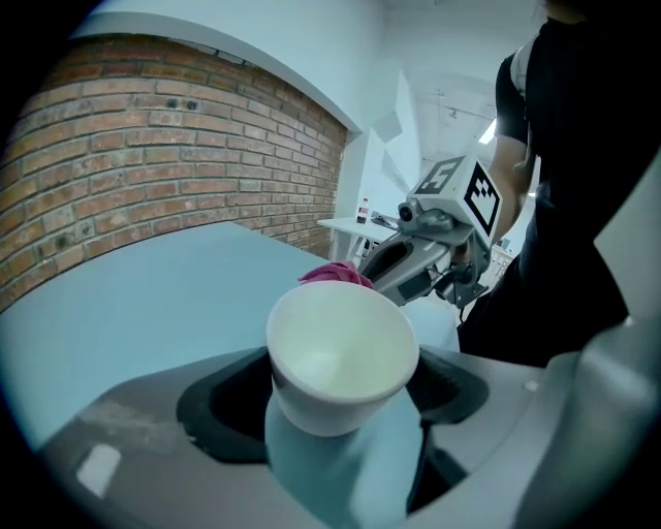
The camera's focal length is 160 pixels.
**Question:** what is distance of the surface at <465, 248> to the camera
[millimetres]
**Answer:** 113 mm.

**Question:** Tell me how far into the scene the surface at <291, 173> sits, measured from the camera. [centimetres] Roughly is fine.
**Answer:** 74 cm.

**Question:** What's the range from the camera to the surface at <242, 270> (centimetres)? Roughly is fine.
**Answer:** 27 cm.

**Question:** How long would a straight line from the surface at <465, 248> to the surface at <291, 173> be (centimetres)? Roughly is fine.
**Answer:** 87 cm.

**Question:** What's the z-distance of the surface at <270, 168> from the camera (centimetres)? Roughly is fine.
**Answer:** 63 cm.

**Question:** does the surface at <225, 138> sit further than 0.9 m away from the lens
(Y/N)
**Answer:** N.

